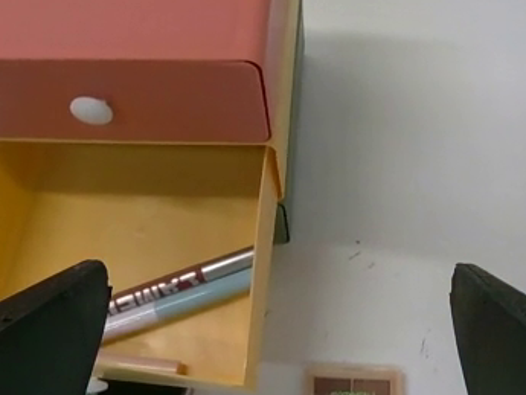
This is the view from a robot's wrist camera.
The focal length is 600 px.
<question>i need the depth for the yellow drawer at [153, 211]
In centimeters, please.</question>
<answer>Roughly 40.5 cm.</answer>
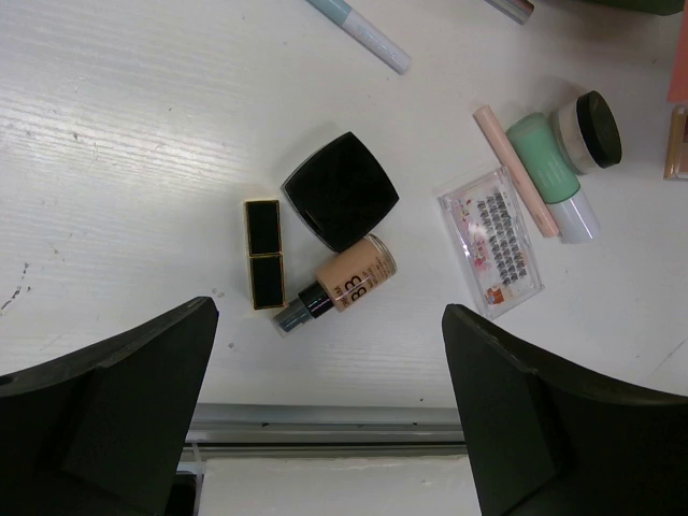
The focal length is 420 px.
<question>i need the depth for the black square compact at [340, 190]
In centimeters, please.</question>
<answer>Roughly 29.4 cm.</answer>
